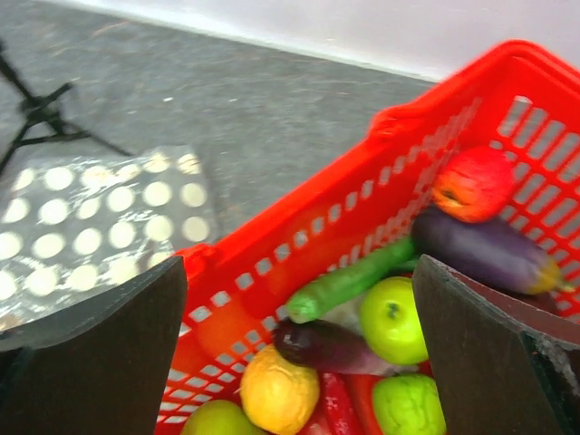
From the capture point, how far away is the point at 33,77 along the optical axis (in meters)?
0.62

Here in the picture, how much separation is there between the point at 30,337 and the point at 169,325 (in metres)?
0.06

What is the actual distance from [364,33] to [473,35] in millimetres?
155

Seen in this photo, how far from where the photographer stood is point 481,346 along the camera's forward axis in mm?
90

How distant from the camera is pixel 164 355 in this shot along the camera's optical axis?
0.411 feet

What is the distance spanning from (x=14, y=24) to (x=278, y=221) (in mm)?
723

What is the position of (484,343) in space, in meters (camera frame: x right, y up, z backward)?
(0.045, -0.029, -0.089)

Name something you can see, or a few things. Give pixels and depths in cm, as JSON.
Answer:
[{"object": "yellow lemon", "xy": [279, 392], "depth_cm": 33.8}, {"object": "long green vegetable", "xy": [347, 282], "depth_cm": 34.1}, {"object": "green apple", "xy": [393, 318], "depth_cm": 32.8}, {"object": "purple eggplant", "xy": [484, 250], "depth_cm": 35.8}, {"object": "red fruit", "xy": [474, 182], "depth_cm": 32.4}]

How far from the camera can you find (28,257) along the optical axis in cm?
42.5

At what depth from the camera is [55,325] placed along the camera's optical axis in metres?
0.08

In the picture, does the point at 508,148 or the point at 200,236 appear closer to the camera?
the point at 508,148

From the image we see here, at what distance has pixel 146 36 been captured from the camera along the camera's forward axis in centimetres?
65.9

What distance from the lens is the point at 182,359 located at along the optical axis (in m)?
0.27

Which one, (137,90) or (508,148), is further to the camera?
(137,90)

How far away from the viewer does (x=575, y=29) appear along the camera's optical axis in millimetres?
490

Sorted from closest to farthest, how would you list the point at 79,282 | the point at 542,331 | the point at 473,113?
the point at 542,331
the point at 473,113
the point at 79,282

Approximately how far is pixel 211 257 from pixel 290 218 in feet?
0.17

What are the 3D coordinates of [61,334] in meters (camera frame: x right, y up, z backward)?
(-0.045, -0.023, -0.077)
